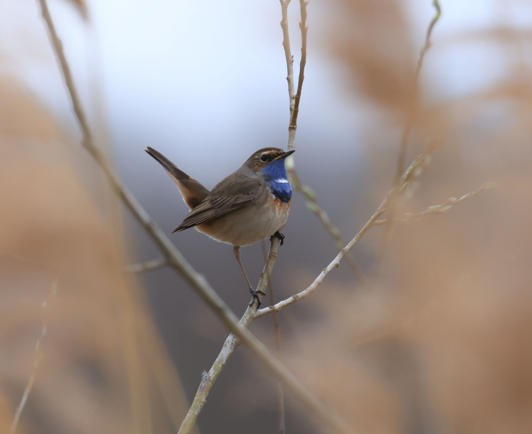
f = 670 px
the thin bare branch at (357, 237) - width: 0.5 cm
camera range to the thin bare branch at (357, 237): 54.9 cm
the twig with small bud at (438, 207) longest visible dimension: 9.0 cm
